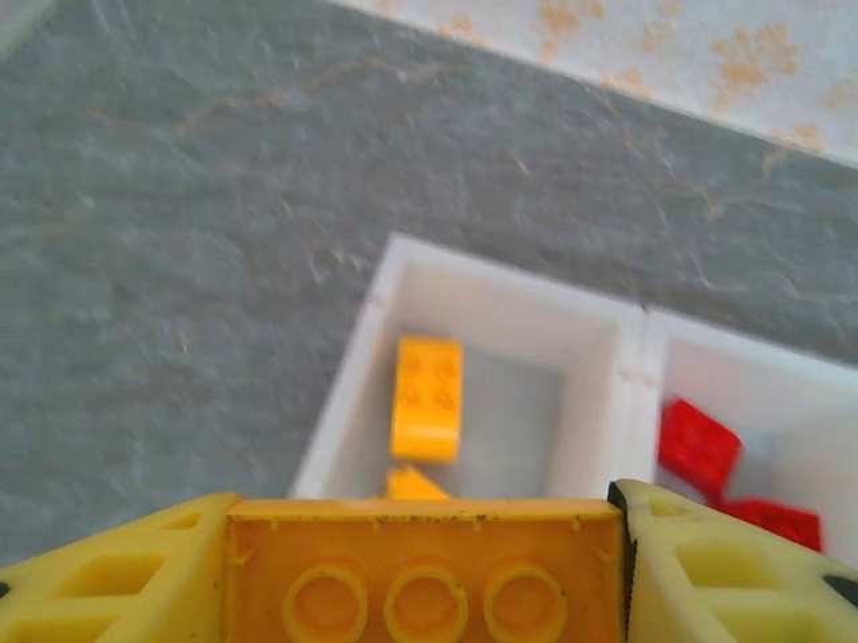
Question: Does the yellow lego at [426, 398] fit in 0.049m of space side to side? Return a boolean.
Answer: true

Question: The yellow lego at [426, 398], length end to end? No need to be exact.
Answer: about 6cm

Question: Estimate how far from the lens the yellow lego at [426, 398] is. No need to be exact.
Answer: about 25cm

